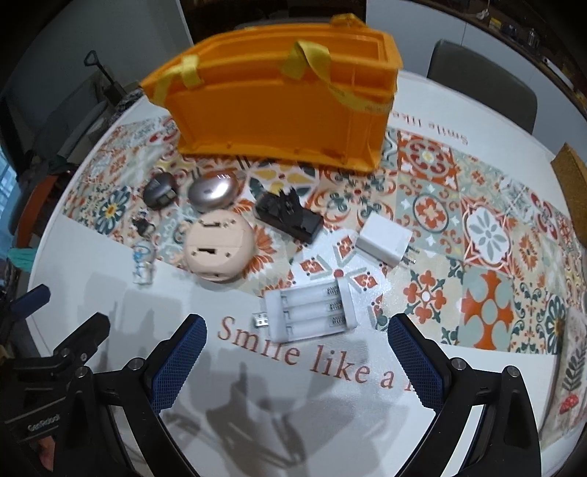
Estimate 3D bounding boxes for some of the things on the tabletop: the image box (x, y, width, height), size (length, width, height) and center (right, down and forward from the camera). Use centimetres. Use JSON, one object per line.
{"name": "white power adapter", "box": [253, 277, 105, 66], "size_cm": [8.7, 4.7, 1.6], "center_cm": [0.7, 6.5, 19.0]}
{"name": "white power adapter", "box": [356, 213, 57, 54], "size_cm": [4.6, 3.8, 2.5], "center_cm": [8.6, 0.3, 20.7]}
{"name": "small keychain", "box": [132, 215, 24, 70], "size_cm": [11.2, 4.0, 2.6], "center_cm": [-19.0, 0.1, 23.6]}

